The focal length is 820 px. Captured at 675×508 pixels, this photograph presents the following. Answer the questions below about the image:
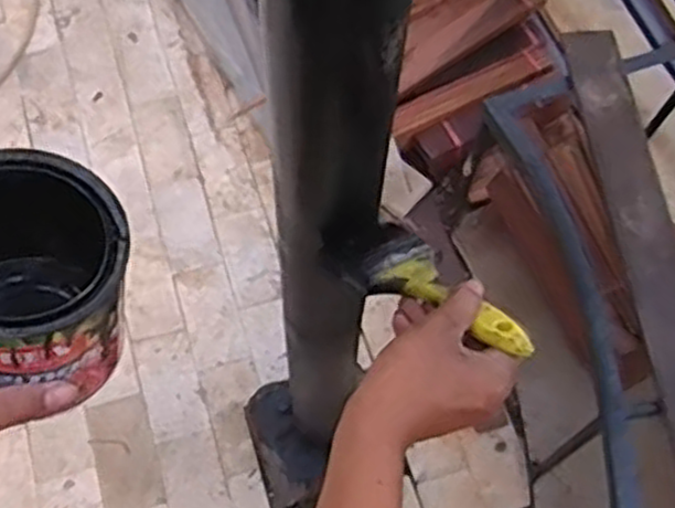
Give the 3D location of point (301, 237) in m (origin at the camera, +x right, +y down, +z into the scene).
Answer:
(-0.030, -0.013, 0.688)

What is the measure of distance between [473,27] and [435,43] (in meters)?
0.106

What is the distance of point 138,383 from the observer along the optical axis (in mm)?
1528

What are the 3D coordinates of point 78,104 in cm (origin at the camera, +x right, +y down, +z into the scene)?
(-55.2, -31.8, 179.1)

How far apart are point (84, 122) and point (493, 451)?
1.080 m

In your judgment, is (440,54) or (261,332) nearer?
(261,332)

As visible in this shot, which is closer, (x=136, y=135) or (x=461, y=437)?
(x=461, y=437)

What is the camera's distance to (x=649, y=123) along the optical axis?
161.4 cm

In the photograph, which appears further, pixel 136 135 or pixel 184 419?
pixel 136 135

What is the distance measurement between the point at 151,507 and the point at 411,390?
103.8 cm

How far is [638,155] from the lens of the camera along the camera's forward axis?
4.144 feet

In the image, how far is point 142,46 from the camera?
1.866m

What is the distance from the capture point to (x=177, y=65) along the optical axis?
72.91 inches

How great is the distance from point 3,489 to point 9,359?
44.42 inches

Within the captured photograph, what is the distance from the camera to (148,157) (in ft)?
5.672

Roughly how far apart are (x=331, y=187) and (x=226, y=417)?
95.6cm

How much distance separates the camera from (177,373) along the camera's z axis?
5.025 ft

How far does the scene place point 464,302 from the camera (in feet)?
1.827

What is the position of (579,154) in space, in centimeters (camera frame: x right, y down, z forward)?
(50.6, -20.8, 171.9)

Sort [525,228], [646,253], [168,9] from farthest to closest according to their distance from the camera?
[168,9] > [525,228] > [646,253]

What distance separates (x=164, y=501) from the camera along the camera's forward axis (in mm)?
1416

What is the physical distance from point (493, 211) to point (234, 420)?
2.203 feet

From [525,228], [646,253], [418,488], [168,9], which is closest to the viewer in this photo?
[646,253]
